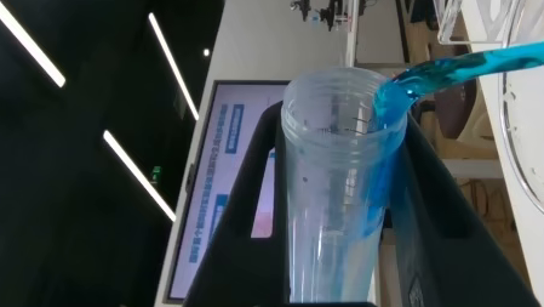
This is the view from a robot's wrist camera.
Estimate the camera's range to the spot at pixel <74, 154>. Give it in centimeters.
About 440.7 cm.
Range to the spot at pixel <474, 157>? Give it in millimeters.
About 2211 mm.
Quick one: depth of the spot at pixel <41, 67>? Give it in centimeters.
About 395.2 cm.
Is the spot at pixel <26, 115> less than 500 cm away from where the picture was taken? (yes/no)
Yes.
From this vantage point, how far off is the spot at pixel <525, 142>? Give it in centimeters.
About 29.9 cm.
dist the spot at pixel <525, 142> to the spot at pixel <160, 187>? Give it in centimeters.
About 583.1 cm.
